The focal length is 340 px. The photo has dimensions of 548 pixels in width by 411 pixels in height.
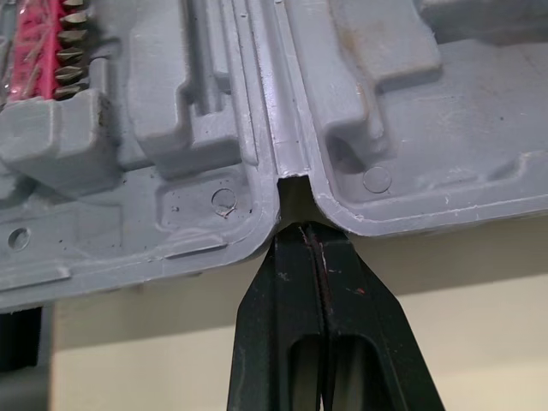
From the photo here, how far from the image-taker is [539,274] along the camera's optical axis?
9.5 cm

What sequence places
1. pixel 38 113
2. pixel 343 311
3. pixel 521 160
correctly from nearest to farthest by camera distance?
pixel 343 311 < pixel 521 160 < pixel 38 113

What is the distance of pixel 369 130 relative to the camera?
0.098 metres

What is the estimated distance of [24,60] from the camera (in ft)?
0.373

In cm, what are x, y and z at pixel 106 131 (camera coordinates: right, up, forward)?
(-5.5, 2.4, 10.8)

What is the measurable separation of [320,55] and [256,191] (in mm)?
48

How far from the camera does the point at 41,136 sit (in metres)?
0.104

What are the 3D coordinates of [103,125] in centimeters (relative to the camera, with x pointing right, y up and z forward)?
(-5.6, 2.6, 10.8)

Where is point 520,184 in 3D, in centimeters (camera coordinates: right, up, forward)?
(6.0, 0.5, 8.0)

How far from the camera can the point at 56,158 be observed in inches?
4.08

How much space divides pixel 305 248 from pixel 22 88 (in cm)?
11.0

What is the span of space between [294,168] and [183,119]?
0.039 metres

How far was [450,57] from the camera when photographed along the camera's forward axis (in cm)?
10.9

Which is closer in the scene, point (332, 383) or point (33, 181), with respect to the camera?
point (332, 383)

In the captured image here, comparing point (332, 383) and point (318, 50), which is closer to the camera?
point (332, 383)

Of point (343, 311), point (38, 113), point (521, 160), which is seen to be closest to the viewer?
point (343, 311)

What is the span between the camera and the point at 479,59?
0.354 ft

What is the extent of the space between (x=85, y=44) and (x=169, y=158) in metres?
0.063

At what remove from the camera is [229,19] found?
103 mm

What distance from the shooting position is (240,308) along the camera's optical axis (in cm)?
6.5

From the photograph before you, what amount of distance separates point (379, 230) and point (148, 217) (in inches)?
2.79

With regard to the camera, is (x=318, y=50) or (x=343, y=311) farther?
(x=318, y=50)

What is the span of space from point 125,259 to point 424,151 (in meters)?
0.092
